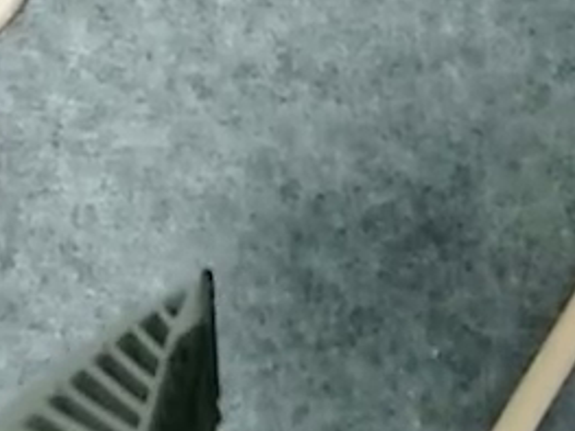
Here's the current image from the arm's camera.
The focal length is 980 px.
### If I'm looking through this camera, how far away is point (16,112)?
164 mm

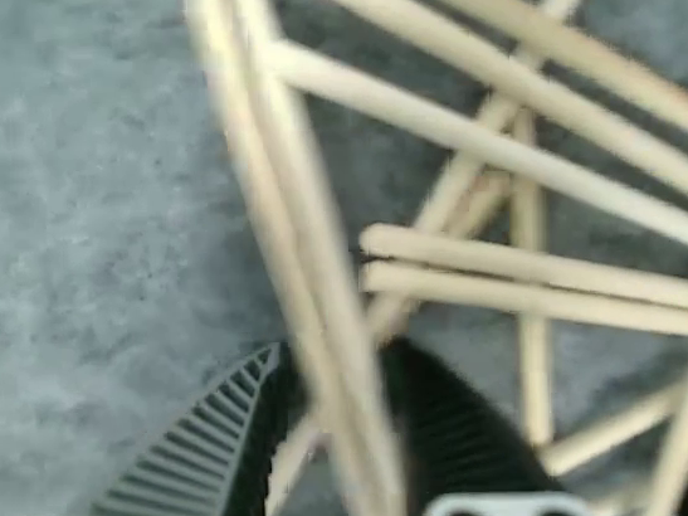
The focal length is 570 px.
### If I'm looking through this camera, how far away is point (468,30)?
97 mm

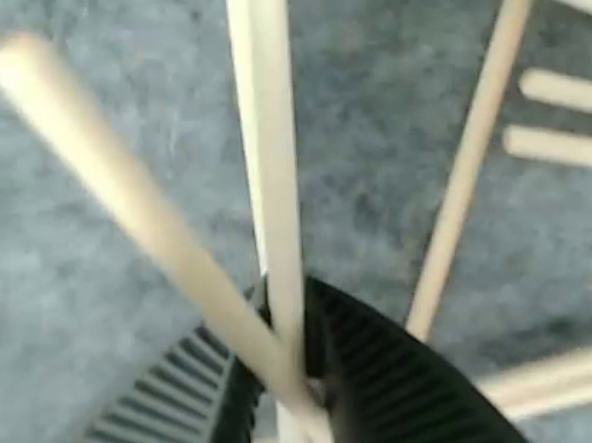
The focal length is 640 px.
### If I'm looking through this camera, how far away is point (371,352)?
104 mm

